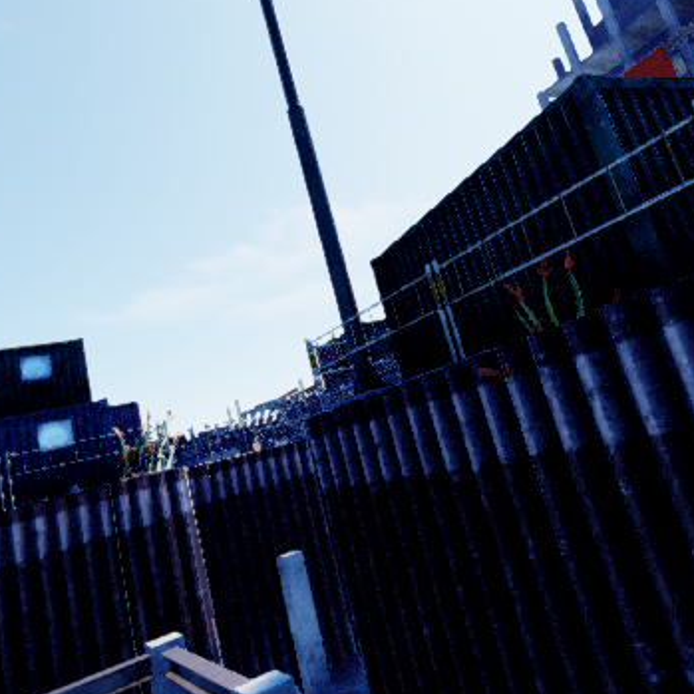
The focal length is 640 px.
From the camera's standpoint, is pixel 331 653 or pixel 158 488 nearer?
pixel 158 488

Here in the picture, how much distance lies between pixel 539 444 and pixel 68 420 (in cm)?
1621

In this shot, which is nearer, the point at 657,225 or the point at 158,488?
the point at 657,225

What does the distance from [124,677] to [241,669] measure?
1010 cm

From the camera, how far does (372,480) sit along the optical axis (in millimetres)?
9927

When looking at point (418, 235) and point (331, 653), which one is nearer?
point (418, 235)

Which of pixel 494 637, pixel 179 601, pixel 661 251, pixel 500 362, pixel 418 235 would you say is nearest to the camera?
pixel 661 251

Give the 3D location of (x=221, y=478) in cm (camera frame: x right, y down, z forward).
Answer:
(-432, 437, 2286)

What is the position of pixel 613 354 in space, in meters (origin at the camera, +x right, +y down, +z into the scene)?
(2.57, 0.04, 6.15)

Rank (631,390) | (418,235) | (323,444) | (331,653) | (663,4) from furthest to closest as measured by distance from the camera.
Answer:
(663,4)
(331,653)
(323,444)
(418,235)
(631,390)

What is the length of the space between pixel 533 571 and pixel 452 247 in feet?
15.3

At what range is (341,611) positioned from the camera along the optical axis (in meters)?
23.8

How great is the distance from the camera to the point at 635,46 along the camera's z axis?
4847 cm

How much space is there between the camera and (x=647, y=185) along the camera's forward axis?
22.4 feet

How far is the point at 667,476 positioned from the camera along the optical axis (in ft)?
18.9

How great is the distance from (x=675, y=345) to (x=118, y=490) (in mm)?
15209

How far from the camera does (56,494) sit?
18880 millimetres

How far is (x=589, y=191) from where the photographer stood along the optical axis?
7114mm

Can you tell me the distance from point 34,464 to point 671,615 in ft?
57.0

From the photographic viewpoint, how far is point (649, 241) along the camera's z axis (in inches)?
256

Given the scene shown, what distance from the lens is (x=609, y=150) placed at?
21.9 ft

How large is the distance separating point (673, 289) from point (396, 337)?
22.2 ft

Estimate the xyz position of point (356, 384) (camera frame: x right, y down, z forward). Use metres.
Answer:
(0.19, 0.59, 11.48)
